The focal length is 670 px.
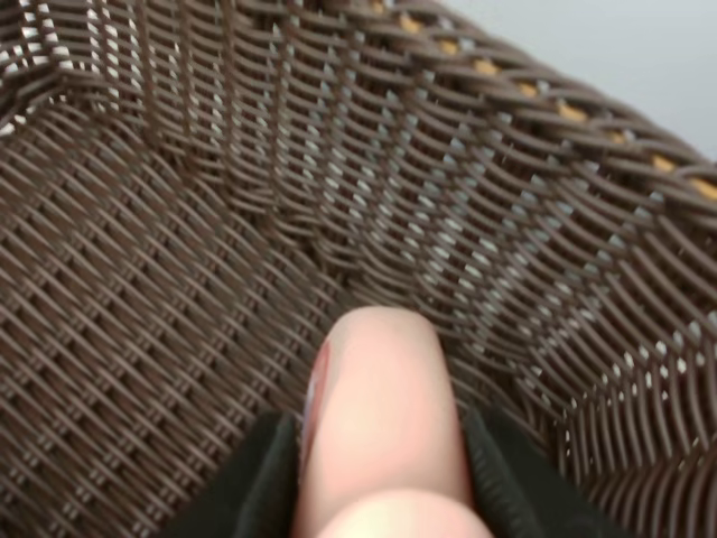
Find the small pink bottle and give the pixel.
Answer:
(381, 416)

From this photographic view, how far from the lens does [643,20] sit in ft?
1.157

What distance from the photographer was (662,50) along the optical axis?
345 mm

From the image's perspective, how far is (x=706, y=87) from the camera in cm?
33.7

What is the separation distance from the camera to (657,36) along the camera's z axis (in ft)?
1.145

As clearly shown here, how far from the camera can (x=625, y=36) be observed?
34.8 cm
